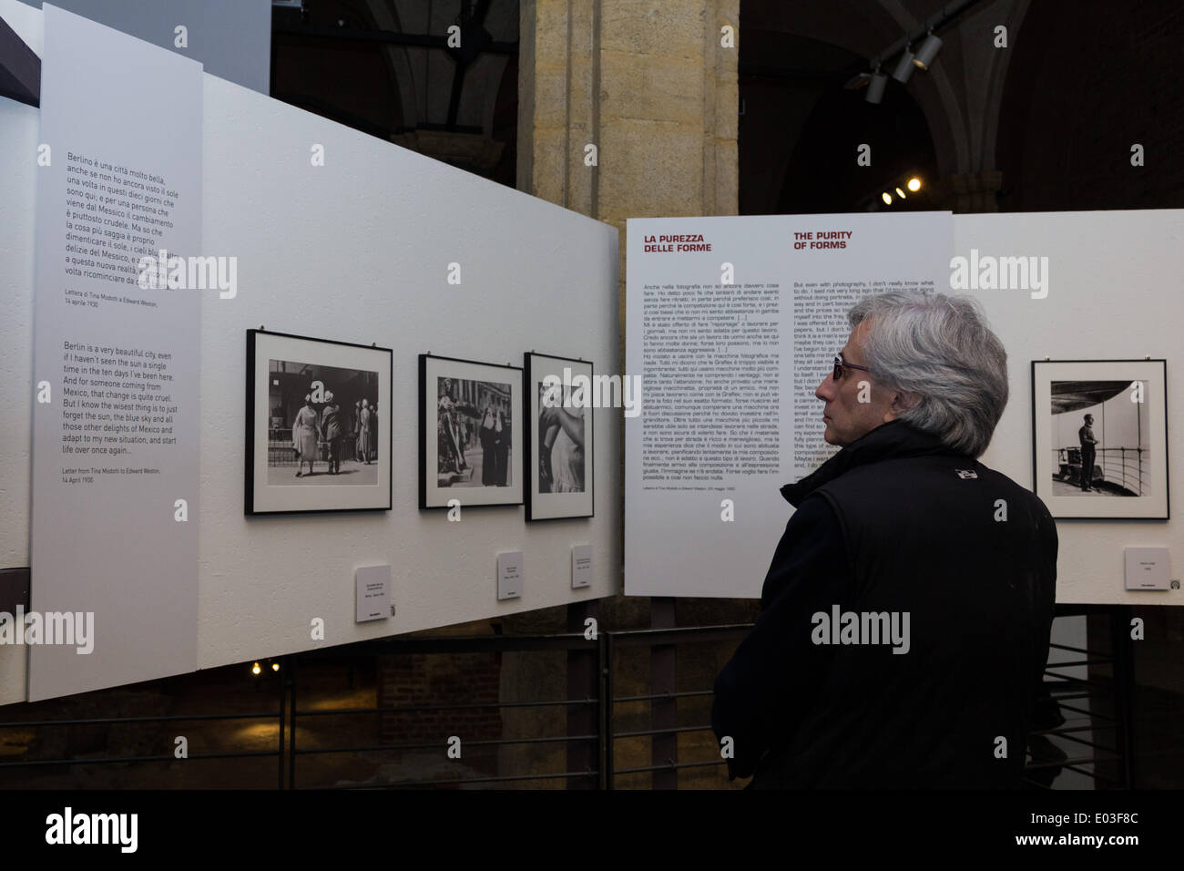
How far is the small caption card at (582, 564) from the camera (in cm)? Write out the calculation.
Opposite edges: (581, 545), (581, 589)
True size ≈ 22.6 cm
Apparent size = 589 - 545 = 44 px
Focal length ≈ 1040 px
Distance from the camera = focal length * true size / apparent size = 1040 * 22.6 / 44 = 534.2 cm
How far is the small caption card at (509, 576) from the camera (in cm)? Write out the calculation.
Opposite edges: (510, 551), (510, 600)
True size ≈ 23.2 cm
Apparent size = 600 - 551 = 49 px
Distance from the camera = focal length * true size / apparent size = 1040 * 23.2 / 49 = 492.4 cm
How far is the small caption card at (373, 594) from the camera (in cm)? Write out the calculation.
Opposite edges: (372, 565), (373, 621)
True size ≈ 22.9 cm
Apparent size = sqrt((373 - 372)^2 + (621 - 565)^2) = 56 px
Distance from the camera = focal length * true size / apparent size = 1040 * 22.9 / 56 = 425.3 cm
